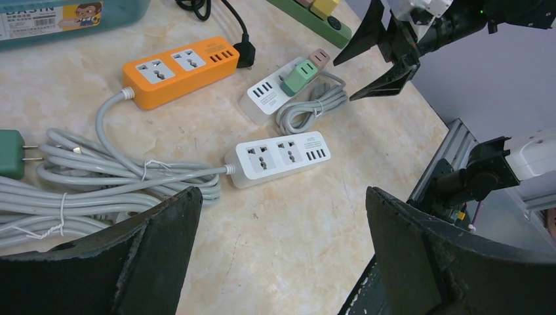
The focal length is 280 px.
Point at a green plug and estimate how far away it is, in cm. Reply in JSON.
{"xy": [299, 77], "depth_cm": 40.3}
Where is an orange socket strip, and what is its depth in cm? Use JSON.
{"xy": [166, 75], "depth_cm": 34.0}
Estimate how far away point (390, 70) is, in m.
0.402
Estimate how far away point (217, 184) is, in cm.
32.8
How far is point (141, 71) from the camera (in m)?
0.328
